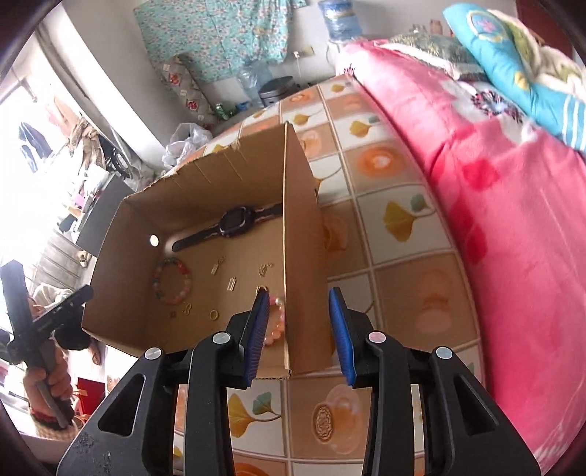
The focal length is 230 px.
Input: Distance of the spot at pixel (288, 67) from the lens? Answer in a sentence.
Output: The spot at pixel (288, 67) sits 147.3 centimeters from the camera.
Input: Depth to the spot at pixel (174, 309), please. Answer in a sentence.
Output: Looking through the camera, the spot at pixel (174, 309) is about 28.0 centimeters away.
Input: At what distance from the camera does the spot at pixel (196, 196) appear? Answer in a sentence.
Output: The camera sees the spot at pixel (196, 196) at a depth of 29.4 centimeters.
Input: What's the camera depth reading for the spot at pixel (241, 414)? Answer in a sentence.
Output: The scene depth at the spot at pixel (241, 414) is 18.3 centimeters.
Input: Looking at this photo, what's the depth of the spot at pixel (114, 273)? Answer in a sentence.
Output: Looking through the camera, the spot at pixel (114, 273) is about 25.2 centimeters away.
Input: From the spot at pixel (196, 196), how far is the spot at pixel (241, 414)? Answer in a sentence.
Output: The spot at pixel (196, 196) and the spot at pixel (241, 414) sit about 28.6 centimeters from each other.
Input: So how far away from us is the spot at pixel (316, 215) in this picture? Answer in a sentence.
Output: The range from the camera to the spot at pixel (316, 215) is 24.2 centimeters.
